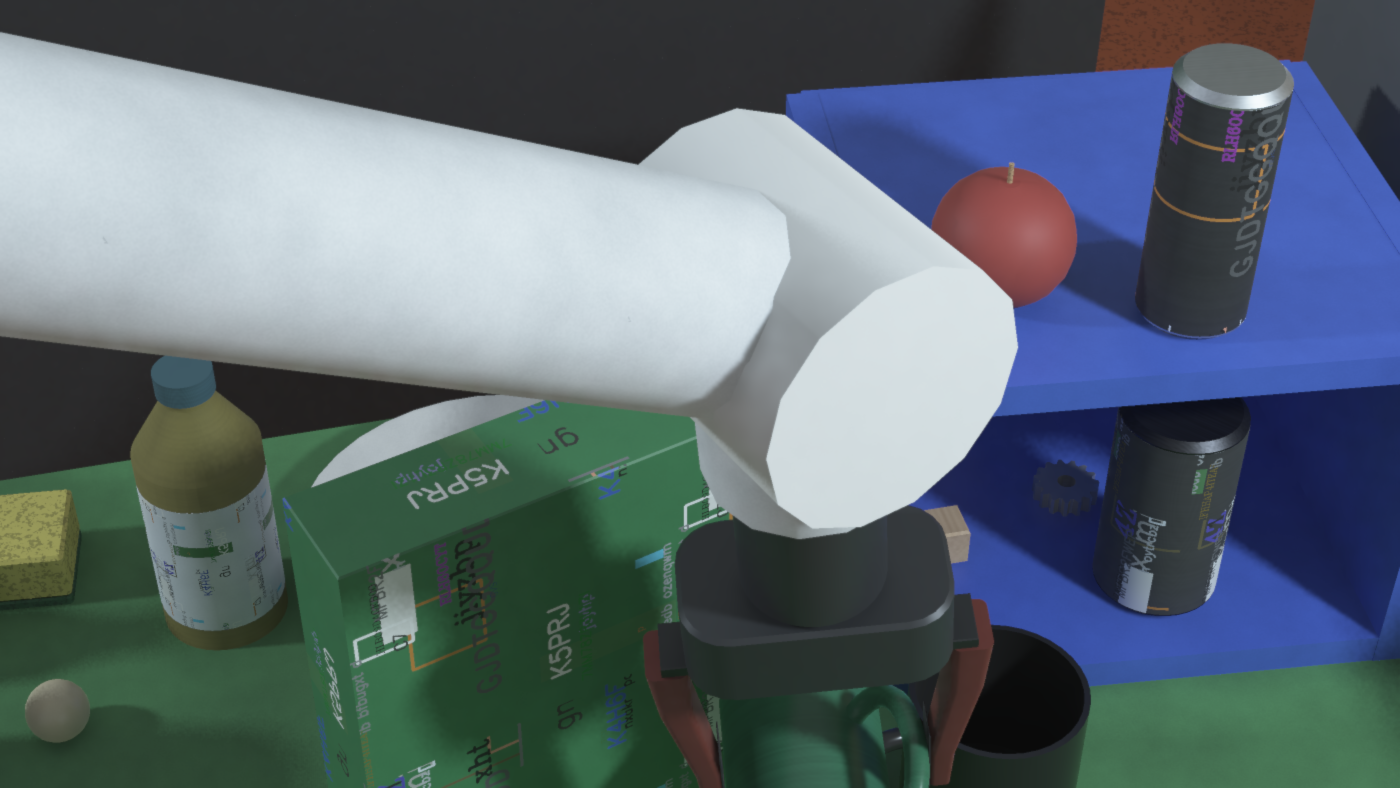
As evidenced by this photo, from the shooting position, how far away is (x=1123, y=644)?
44.51 inches

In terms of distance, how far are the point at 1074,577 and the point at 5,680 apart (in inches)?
22.49

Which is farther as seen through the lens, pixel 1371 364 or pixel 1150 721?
pixel 1150 721

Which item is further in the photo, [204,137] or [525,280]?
[525,280]

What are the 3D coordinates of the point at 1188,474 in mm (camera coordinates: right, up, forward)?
(244, -40, 1077)

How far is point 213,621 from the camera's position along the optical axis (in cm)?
113.4

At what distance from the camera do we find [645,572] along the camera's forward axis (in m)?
0.91

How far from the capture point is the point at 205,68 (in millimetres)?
1485

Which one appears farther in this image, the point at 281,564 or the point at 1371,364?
the point at 281,564

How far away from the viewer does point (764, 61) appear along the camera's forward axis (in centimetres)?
159.7

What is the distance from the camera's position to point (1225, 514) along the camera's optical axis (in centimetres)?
111.0

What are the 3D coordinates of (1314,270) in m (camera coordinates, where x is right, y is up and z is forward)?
(0.303, 0.061, 1.063)

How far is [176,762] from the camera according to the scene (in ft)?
3.57

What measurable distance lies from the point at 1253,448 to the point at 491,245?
77.9 centimetres

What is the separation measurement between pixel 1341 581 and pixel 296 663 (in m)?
0.56

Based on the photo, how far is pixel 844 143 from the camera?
1.15 metres

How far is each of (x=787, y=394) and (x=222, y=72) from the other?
0.96 meters

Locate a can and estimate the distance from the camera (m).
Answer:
(1169,502), 1.091 m
